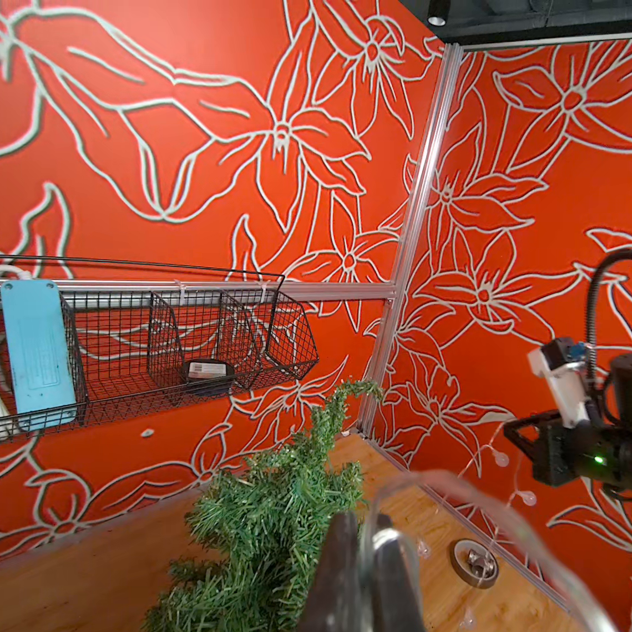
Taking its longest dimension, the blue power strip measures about 0.160m.
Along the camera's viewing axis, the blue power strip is 0.421m out.
